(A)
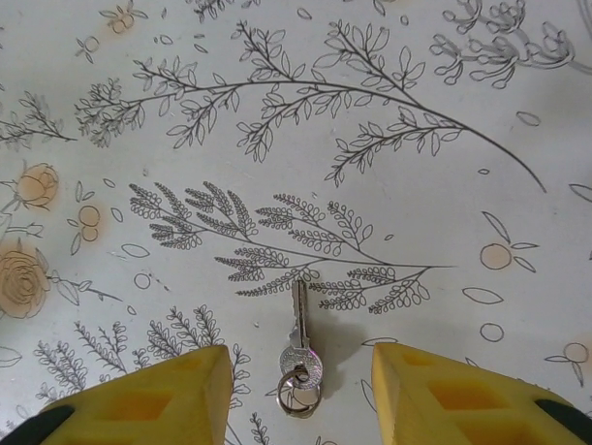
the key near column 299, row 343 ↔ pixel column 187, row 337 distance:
0.04 m
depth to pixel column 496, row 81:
0.11 m
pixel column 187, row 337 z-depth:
0.13 m
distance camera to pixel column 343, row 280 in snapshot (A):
0.12 m
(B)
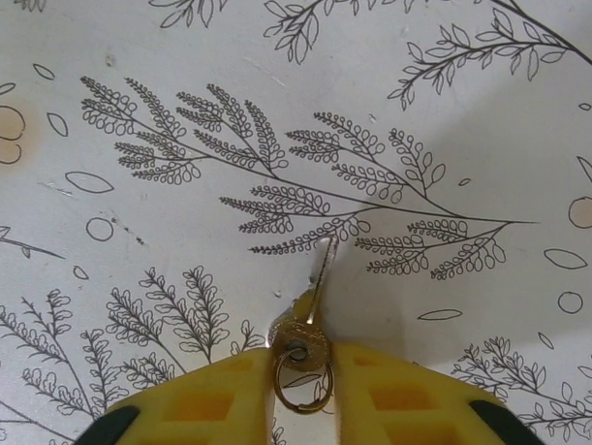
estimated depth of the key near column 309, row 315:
0.09 m
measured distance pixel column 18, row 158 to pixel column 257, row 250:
0.06 m
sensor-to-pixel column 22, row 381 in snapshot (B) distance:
0.09 m
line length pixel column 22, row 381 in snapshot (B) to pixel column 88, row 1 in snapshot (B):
0.09 m
